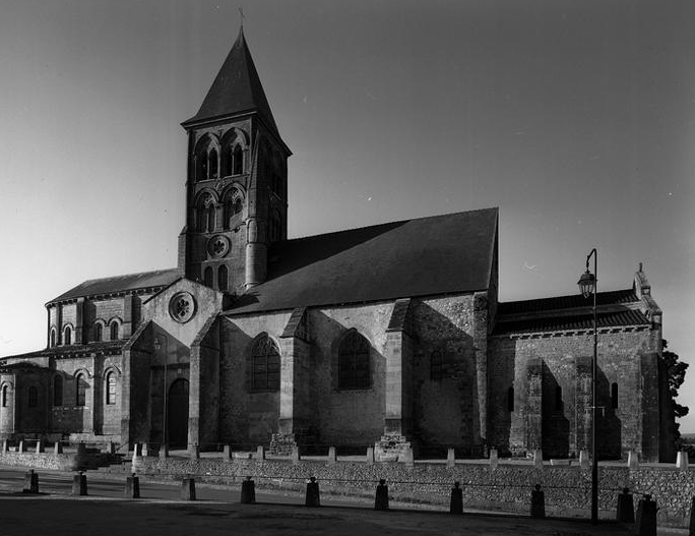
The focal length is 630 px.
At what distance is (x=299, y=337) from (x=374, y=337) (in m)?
3.57

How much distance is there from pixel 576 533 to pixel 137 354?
2678 cm

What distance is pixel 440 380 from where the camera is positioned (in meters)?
28.4

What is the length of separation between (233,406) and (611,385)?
17.8m

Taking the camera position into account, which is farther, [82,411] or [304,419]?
[82,411]

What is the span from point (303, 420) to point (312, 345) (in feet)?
11.9

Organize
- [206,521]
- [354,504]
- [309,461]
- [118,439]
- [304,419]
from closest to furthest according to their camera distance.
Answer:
[206,521], [354,504], [309,461], [304,419], [118,439]

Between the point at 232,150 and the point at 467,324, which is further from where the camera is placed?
the point at 232,150

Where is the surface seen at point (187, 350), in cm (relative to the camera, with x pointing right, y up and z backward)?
(-868, -447, -3411)

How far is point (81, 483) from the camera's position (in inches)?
706

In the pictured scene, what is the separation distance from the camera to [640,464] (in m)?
22.8

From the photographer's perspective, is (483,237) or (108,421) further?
(108,421)

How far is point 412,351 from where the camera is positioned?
28793 mm

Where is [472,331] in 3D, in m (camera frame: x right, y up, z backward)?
(5.55, -2.79, -28.07)

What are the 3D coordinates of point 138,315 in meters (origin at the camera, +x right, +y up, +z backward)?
(-14.64, -3.35, -44.10)

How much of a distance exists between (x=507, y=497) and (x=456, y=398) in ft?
22.4

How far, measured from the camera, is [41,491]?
65.2 feet

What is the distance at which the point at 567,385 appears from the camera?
1038 inches

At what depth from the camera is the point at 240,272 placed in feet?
120

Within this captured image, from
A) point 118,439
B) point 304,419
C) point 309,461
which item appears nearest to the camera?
point 309,461

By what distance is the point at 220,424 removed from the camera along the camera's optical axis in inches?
1265

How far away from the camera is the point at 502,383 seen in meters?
27.5

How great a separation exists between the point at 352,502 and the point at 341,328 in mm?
10198
